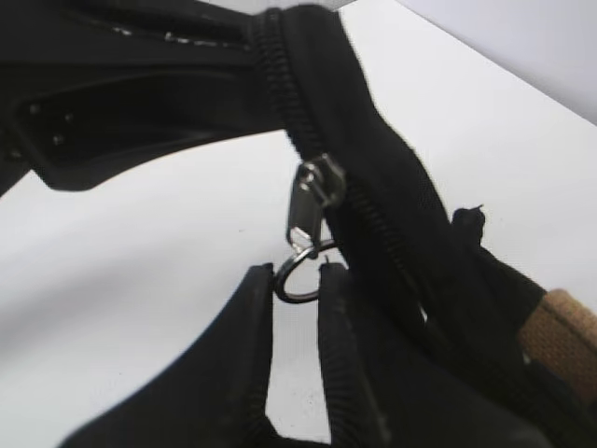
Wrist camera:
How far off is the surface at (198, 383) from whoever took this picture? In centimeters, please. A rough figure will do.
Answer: approx. 7 centimeters
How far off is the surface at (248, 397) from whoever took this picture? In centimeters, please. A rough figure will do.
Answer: approx. 7 centimeters
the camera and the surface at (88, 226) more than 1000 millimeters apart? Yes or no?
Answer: no
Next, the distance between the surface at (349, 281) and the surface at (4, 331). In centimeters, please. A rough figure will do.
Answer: approx. 36 centimeters
